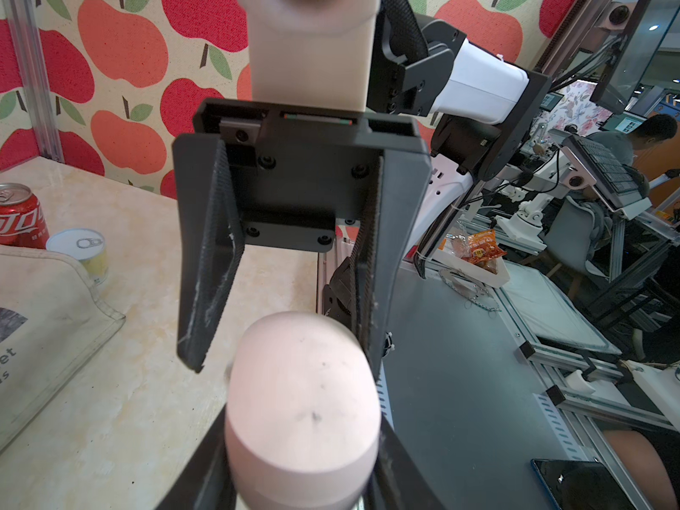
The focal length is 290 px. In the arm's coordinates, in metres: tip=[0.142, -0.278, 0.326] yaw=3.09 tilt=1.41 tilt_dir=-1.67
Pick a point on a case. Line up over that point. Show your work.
Case: at (301, 398)
Spot straight below the gripper: (299, 411)
Gap right in the picture ≈ -0.007 m
Gap up in the picture ≈ -0.010 m (measured parallel to the ground, though from here the point appears above the landing spot)
Picture right, in the arm's axes = (cos(yaw), sin(yaw)) = (cos(3.09), sin(3.09)) = (-0.999, 0.052)
Picture up, in the arm's axes = (-sin(yaw), cos(yaw)) = (-0.052, -0.999)
Move = gap right * picture right + gap up * picture up = -0.007 * (-0.999, 0.052) + (-0.010) * (-0.052, -0.999) = (0.008, 0.010) m
New position = tip + move = (0.142, -0.278) + (0.008, 0.010) = (0.150, -0.268) m
Length of the move = sqrt(0.008^2 + 0.010^2) = 0.013 m
Lined up before the move (within 0.02 m)? 0.013 < 0.02, so yes
